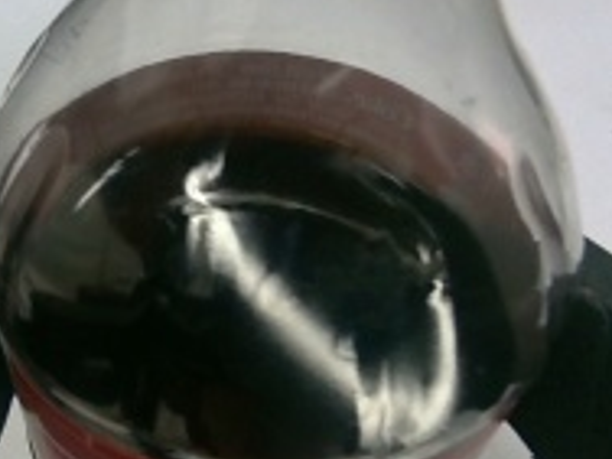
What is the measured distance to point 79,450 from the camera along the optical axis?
0.071m

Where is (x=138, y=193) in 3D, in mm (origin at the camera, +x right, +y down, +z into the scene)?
(-16, -3, 68)

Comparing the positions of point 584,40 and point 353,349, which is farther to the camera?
point 584,40

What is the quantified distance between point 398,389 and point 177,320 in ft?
0.070

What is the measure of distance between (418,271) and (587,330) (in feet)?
0.101

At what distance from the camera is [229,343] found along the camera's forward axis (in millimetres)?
65

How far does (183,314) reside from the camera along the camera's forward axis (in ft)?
0.215

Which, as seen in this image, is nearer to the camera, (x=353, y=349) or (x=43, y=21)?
(x=353, y=349)

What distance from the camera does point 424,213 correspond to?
0.232 ft

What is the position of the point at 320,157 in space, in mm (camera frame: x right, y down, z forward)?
(1, -7, 68)

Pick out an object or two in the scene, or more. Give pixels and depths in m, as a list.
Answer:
- cola bottle (255, 297): 0.066 m

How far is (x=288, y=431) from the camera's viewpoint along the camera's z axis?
0.066m

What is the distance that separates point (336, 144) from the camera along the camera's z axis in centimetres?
6.8

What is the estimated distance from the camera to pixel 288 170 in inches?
2.66

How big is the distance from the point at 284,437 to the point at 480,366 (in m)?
0.021

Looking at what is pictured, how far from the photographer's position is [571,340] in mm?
94
